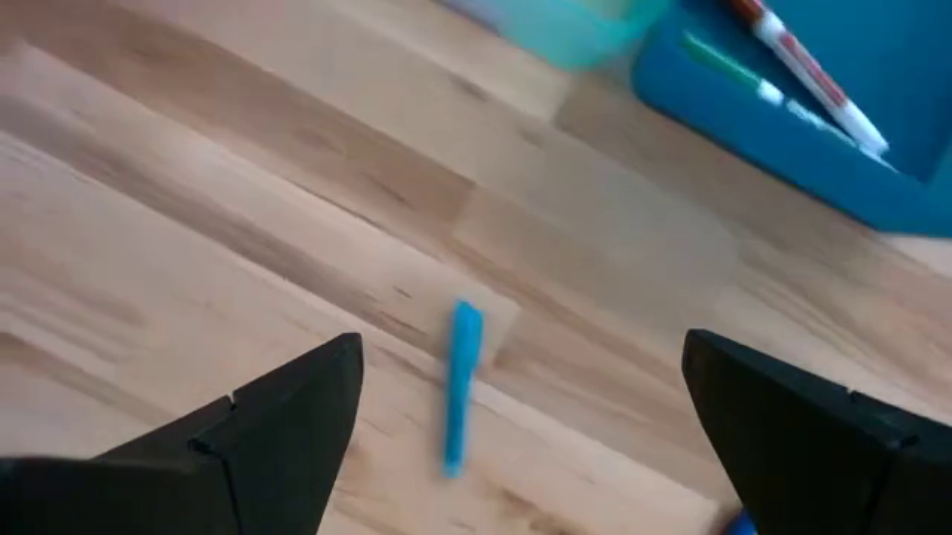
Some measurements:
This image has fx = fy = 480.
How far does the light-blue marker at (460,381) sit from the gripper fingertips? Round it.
About 0.14 meters

